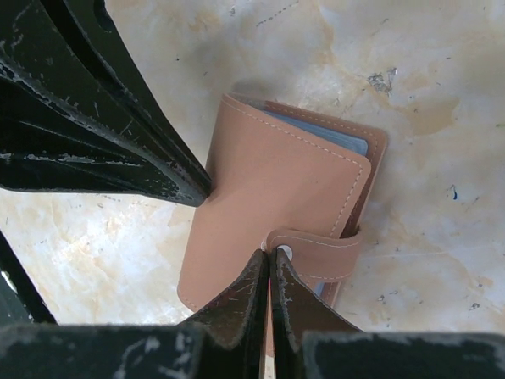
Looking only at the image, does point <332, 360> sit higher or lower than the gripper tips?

Lower.

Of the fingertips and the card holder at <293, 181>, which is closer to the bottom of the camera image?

The fingertips.

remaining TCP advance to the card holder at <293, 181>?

About 2.3 centimetres.

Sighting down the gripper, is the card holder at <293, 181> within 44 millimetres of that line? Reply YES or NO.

YES.

